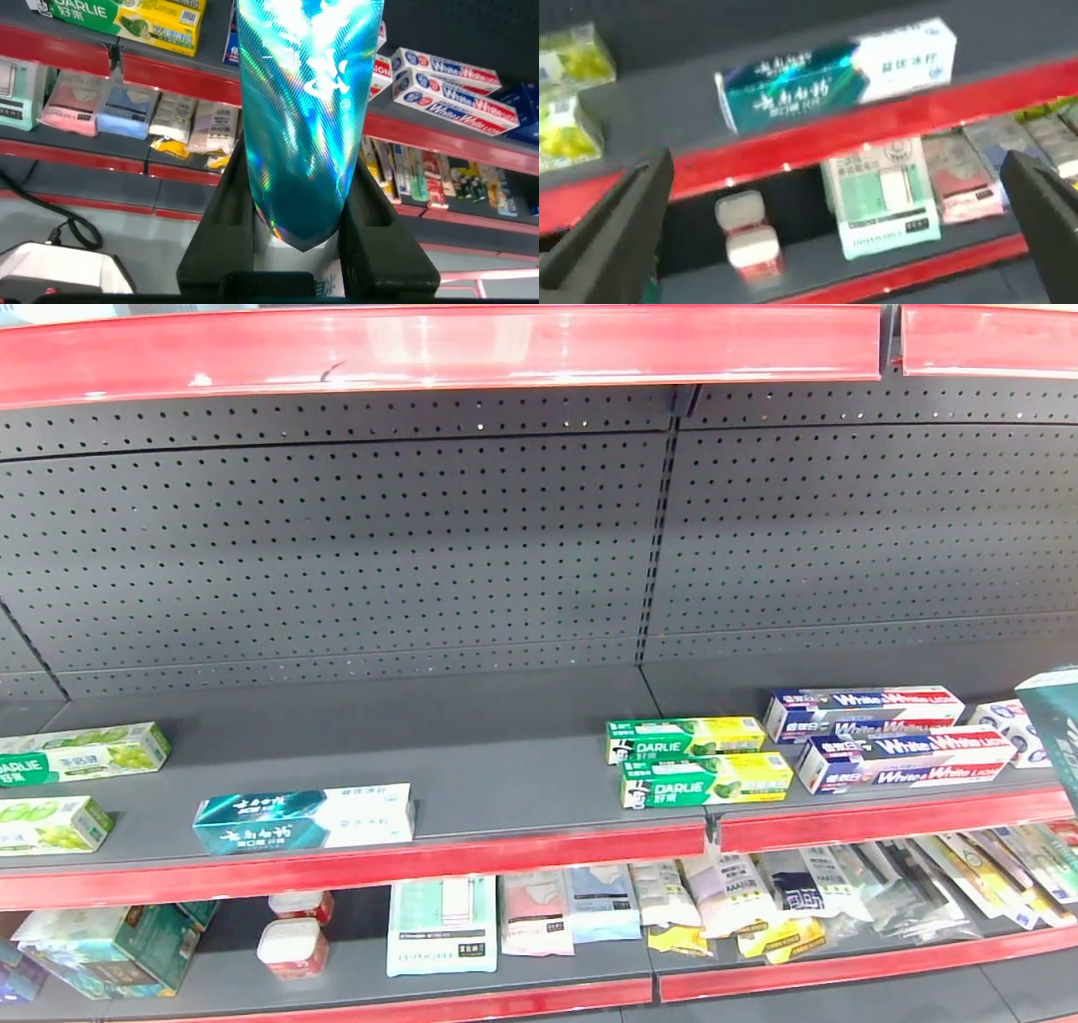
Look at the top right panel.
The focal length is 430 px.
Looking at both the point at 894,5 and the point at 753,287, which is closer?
the point at 894,5

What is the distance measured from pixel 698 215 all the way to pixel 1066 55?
63.3 cm

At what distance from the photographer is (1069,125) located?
0.86 metres

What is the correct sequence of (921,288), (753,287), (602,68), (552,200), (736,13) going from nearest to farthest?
(552,200) → (602,68) → (736,13) → (753,287) → (921,288)

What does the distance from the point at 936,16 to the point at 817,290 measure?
0.46 m

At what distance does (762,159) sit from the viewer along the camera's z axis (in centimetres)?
40.6

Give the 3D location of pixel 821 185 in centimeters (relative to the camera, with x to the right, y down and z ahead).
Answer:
(2.3, 6.7, 81.5)

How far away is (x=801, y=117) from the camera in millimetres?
400

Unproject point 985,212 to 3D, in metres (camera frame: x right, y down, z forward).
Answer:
(0.318, 0.110, 0.751)

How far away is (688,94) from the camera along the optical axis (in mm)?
440

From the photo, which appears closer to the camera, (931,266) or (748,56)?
(748,56)

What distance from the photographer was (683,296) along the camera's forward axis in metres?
0.70

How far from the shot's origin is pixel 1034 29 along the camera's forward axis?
0.44m

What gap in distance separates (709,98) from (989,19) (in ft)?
1.02

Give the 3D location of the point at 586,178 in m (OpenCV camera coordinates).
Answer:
(-0.203, 0.025, 0.381)

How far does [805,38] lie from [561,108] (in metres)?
0.26

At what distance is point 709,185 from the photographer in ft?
1.33

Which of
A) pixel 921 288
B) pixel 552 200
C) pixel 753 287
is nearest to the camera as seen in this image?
pixel 552 200

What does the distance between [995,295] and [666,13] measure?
98.3 centimetres

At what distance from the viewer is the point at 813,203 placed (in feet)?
2.63

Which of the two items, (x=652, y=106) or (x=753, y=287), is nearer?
(x=652, y=106)

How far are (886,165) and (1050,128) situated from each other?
0.37 meters

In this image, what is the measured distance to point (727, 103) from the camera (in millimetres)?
374
